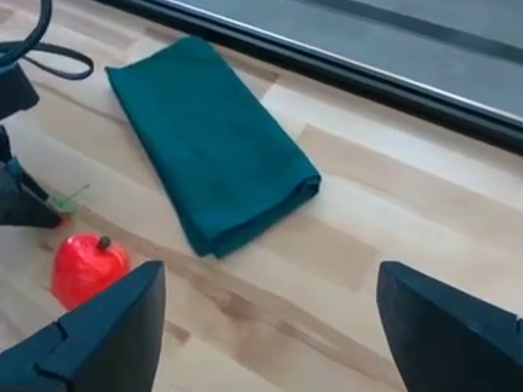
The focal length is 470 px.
- distance from fingertips to the dark green cloth at column 237, row 173, in centimetres?
- My estimate: 30.3 cm.
